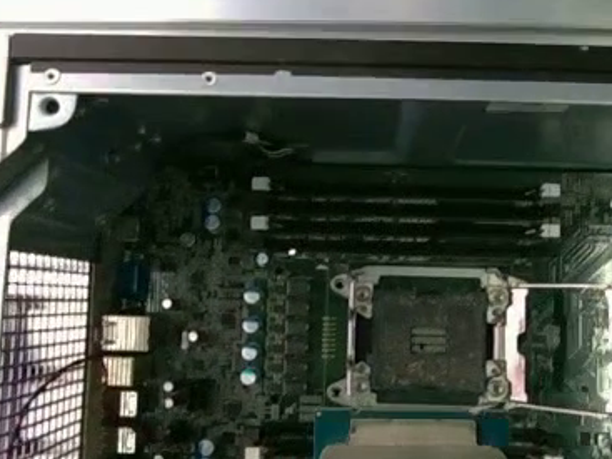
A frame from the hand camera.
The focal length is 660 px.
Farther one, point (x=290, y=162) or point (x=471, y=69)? Point (x=290, y=162)
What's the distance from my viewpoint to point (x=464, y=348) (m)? About 0.335 metres
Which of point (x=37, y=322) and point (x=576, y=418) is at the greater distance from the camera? Point (x=576, y=418)
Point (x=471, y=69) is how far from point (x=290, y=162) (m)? About 0.158 metres
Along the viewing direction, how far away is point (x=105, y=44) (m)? About 0.214 metres
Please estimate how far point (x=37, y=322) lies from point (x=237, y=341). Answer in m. About 0.108 metres
